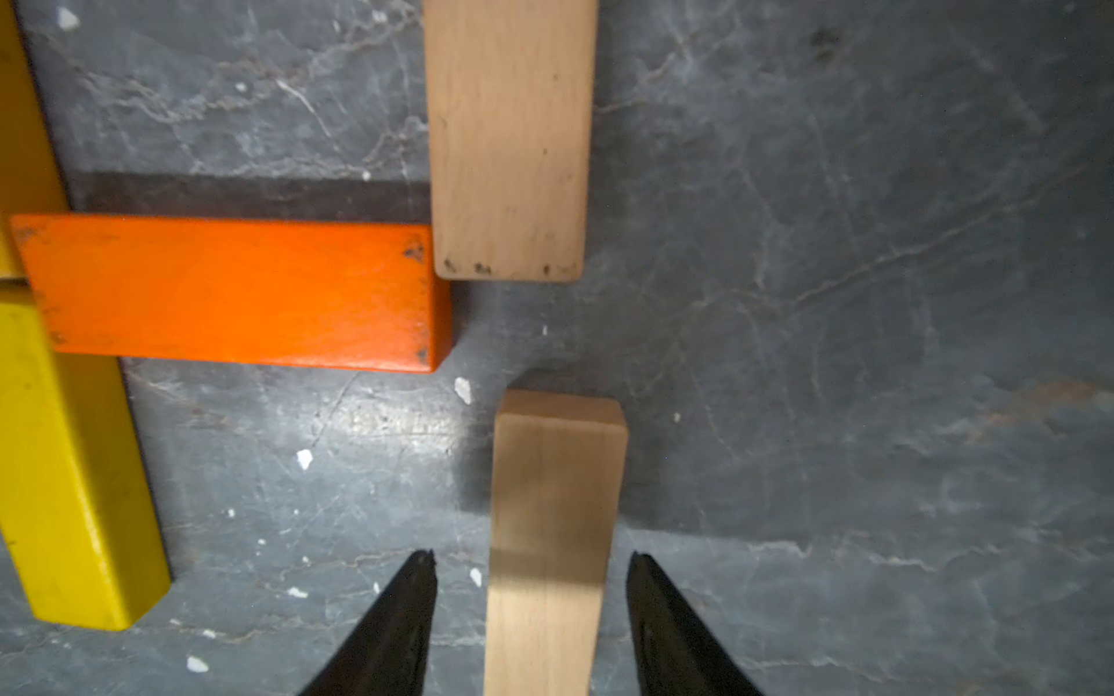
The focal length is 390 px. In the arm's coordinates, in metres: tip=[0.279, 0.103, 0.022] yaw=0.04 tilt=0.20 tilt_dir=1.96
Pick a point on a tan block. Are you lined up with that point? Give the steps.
Tan block: at (554, 512)
Going straight down, the gripper lands at: (539, 570)
Offset right in the image ≈ 0.004 m
Offset up in the image ≈ 0.016 m
Image right, in the arm's axes = (cos(yaw), sin(yaw)) = (cos(0.04), sin(0.04)) = (0.999, 0.040)
Image up, in the arm's axes = (-sin(yaw), cos(yaw)) = (-0.040, 0.999)
Move = offset right × image right + offset up × image up = 0.004 × (0.999, 0.040) + 0.016 × (-0.040, 0.999) = (0.003, 0.016) m
Target = tip + move = (0.279, 0.103) + (0.003, 0.016) = (0.282, 0.119) m
Length of the move = √(0.003² + 0.016²) = 0.016 m
Lined up (within 0.02 m)? 0.016 < 0.02, so yes
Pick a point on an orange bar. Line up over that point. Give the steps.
Orange bar: at (235, 294)
Going straight down, the gripper lands at: (539, 570)
Offset right in the image ≈ -0.065 m
Offset up in the image ≈ 0.062 m
Image right, in the arm's axes = (cos(yaw), sin(yaw)) = (cos(0.04), sin(0.04)) = (0.999, 0.040)
Image up, in the arm's axes = (-sin(yaw), cos(yaw)) = (-0.040, 0.999)
Move = offset right × image right + offset up × image up = -0.065 × (0.999, 0.040) + 0.062 × (-0.040, 0.999) = (-0.067, 0.059) m
Target = tip + move = (0.279, 0.103) + (-0.067, 0.059) = (0.212, 0.162) m
Length of the move = √((-0.067)² + 0.059²) = 0.089 m
Lined up to begin with (within 0.02 m)? 0.089 ≥ 0.02, so no
